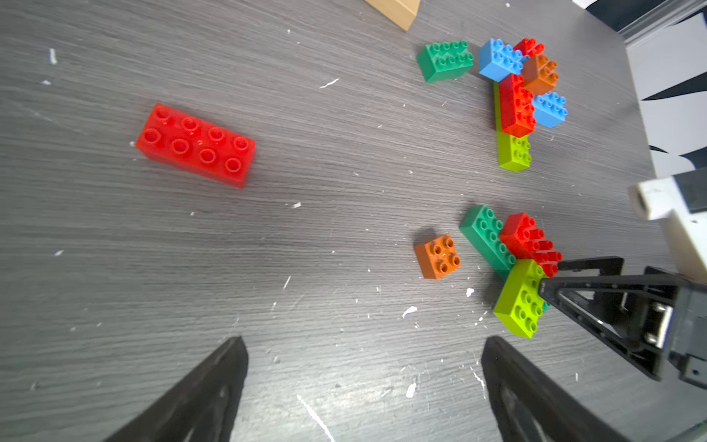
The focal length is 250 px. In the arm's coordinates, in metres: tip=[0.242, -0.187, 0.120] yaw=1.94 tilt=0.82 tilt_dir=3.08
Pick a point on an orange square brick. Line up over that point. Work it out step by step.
Orange square brick: at (438, 258)
Going straight down, the gripper lands at: (303, 316)
Gap right in the image ≈ 0.117 m
Gap up in the image ≈ 0.044 m
Image right, in the arm's axes = (cos(yaw), sin(yaw)) = (cos(1.94), sin(1.94)) = (-0.361, 0.933)
Image up, in the arm's axes = (-sin(yaw), cos(yaw)) = (-0.933, -0.361)
Move = gap right × image right + gap up × image up = 0.117 × (-0.361, 0.933) + 0.044 × (-0.933, -0.361) = (-0.083, 0.093) m
Goal = tip + move = (0.242, -0.187) + (-0.083, 0.093) = (0.159, -0.094) m
Distance to move = √((-0.083)² + 0.093²) = 0.125 m
Lined up before the move (within 0.02 m)? 0.125 ≥ 0.02, so no
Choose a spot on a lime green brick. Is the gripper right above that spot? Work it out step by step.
Lime green brick: at (519, 306)
Going straight down, the gripper lands at: (303, 316)
Gap right in the image ≈ 0.192 m
Gap up in the image ≈ 0.004 m
Image right, in the arm's axes = (cos(yaw), sin(yaw)) = (cos(1.94), sin(1.94)) = (-0.361, 0.933)
Image up, in the arm's axes = (-sin(yaw), cos(yaw)) = (-0.933, -0.361)
Move = gap right × image right + gap up × image up = 0.192 × (-0.361, 0.933) + 0.004 × (-0.933, -0.361) = (-0.073, 0.178) m
Goal = tip + move = (0.242, -0.187) + (-0.073, 0.178) = (0.169, -0.009) m
Distance to move = √((-0.073)² + 0.178²) = 0.192 m
Lined up (within 0.02 m)? 0.192 ≥ 0.02, so no
